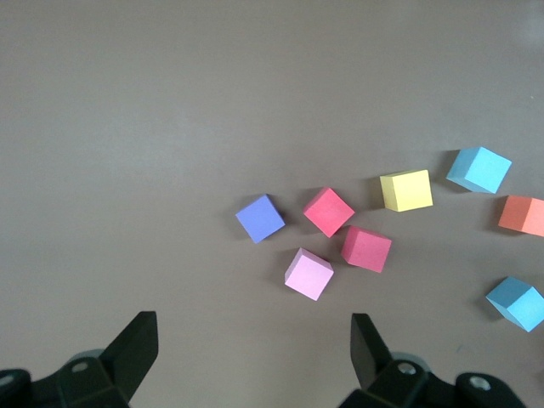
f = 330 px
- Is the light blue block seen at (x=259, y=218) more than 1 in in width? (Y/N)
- Y
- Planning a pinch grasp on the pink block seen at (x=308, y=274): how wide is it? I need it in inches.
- I'd estimate 2.7 in.
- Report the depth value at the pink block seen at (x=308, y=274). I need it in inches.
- It's about 22.2 in away.
